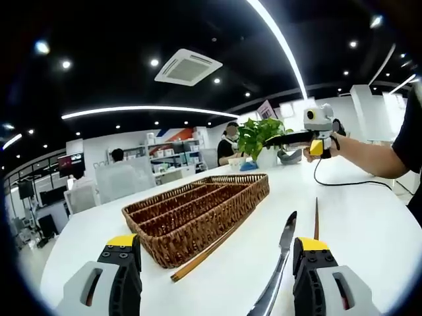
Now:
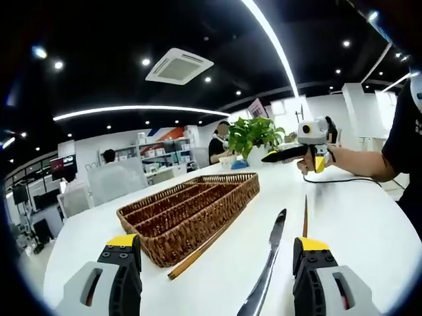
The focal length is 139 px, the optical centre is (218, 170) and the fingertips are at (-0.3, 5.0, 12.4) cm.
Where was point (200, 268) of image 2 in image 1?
[206, 270]
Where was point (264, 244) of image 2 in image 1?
[274, 248]
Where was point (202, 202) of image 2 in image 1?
[210, 202]
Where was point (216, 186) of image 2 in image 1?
[225, 187]
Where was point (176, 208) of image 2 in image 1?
[183, 208]
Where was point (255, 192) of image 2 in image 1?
[265, 194]
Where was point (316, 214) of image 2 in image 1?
[327, 217]
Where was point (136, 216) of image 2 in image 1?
[142, 215]
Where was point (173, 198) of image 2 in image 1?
[181, 198]
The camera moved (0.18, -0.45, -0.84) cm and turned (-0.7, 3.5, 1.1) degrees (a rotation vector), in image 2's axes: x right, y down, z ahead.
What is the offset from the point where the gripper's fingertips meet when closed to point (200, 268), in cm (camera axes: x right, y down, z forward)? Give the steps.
Match in image 1: (206, 270)
Lens distortion: too large to triangulate
Estimated depth ≈ 14.9 cm
Right of the camera ≈ -2.3 cm
Down from the camera ≈ 12.8 cm
Offset = (right, down, depth) - fingertips = (-2.3, 12.8, 14.9) - (-0.3, 5.0, 12.4) = (-2.0, 7.8, 2.5) cm
If I closed now, would that point be between the fingertips? no
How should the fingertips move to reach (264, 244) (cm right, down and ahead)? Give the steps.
Match in image 1: (274, 248)
Lens distortion: too large to triangulate
Estimated depth ≈ 16.8 cm
Right of the camera ≈ 6.5 cm
Down from the camera ≈ 10.4 cm
Offset = (right, down, depth) - fingertips = (6.5, 10.4, 16.8) - (-0.3, 5.0, 12.4) = (6.8, 5.4, 4.4) cm
If I closed now, would that point be between the fingertips? no
